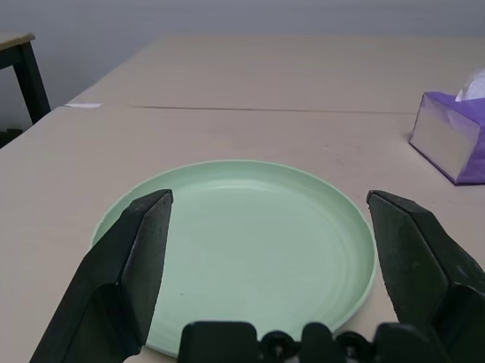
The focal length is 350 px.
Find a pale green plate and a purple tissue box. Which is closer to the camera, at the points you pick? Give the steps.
Pale green plate: at (272, 248), depth ≈ 24.5 cm
Purple tissue box: at (473, 139), depth ≈ 29.9 cm
Comparison: 24.5 < 29.9
Answer: pale green plate
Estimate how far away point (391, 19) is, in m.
1.348
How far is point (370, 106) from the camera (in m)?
0.501
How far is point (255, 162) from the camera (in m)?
0.315
